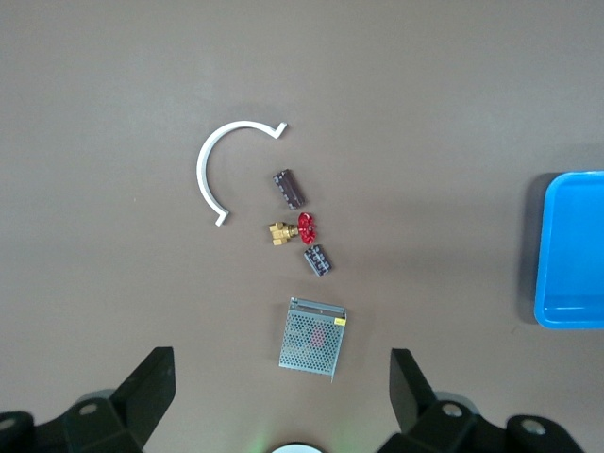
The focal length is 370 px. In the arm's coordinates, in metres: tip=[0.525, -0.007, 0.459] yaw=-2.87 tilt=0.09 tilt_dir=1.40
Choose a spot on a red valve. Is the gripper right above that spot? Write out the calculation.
Red valve: pixel (307, 231)
Where the gripper would land: (308, 225)
Offset right in the image ≈ -0.002 m
Offset up in the image ≈ -0.010 m
Image right, in the arm's axes = (cos(yaw), sin(yaw)) = (cos(-2.87), sin(-2.87)) = (-0.963, -0.268)
Image up, in the arm's axes = (-sin(yaw), cos(yaw)) = (0.268, -0.963)
Move = offset right × image right + offset up × image up = -0.002 × (-0.963, -0.268) + (-0.010) × (0.268, -0.963) = (-0.001, 0.010) m
New position = tip + move = (0.525, -0.007) + (-0.001, 0.010) = (0.524, 0.003) m
Distance to move = √((-0.001)² + 0.010²) = 0.010 m
Lined up (within 0.02 m)? 0.010 < 0.02, so yes
